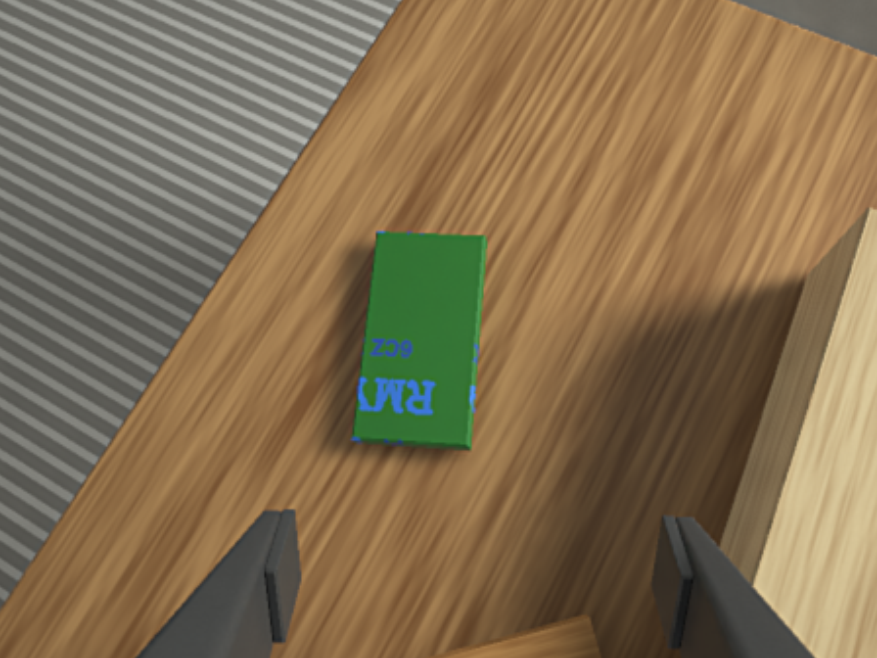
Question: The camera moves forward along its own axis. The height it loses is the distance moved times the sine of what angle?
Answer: about 72°

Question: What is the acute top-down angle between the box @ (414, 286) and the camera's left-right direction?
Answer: about 85°

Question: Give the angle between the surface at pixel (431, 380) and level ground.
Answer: about 0°

